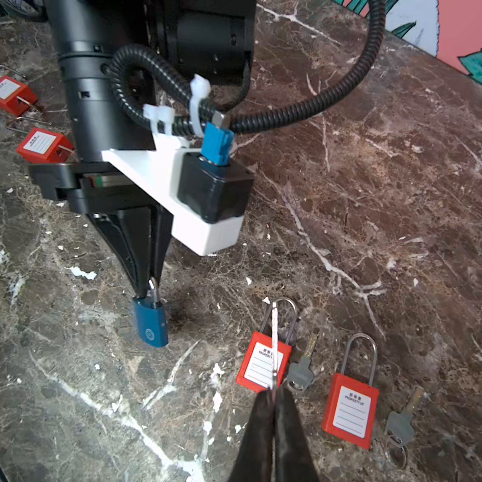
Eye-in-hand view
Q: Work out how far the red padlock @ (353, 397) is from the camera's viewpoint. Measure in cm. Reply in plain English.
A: Its depth is about 23.7cm.
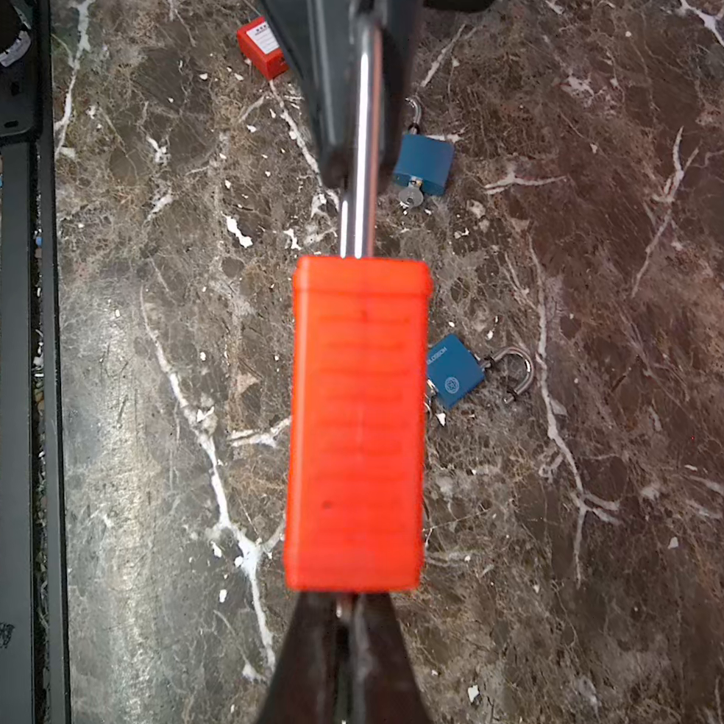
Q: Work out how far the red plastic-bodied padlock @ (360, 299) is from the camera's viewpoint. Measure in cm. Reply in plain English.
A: Its depth is about 7.3cm.
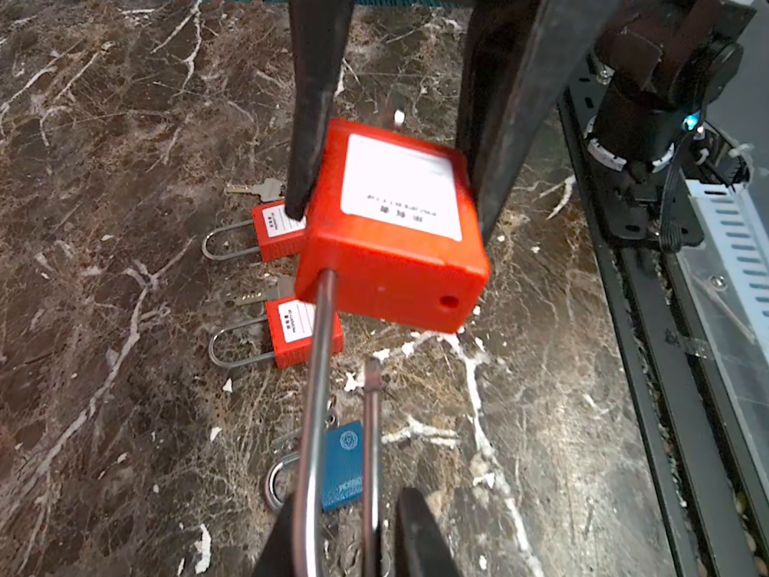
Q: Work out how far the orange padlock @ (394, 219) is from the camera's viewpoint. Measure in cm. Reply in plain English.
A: Its depth is about 11.0cm.
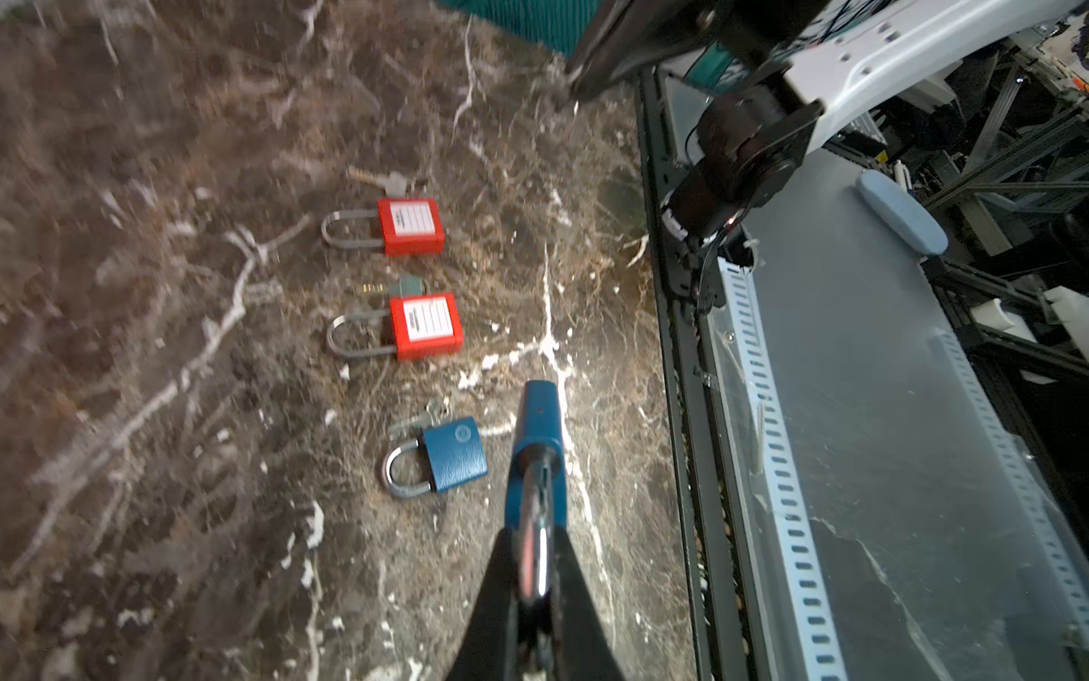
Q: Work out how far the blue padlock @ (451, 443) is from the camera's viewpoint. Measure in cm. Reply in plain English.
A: Its depth is about 24.4cm.
